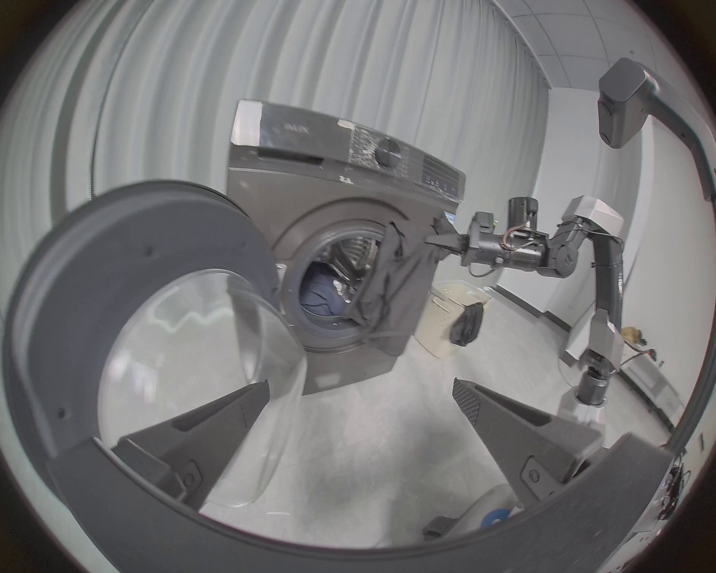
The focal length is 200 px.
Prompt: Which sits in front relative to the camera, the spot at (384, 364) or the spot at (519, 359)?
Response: spot at (384, 364)

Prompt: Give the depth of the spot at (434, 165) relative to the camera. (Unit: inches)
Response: 16.6

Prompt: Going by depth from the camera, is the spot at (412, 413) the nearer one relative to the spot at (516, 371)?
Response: Yep.

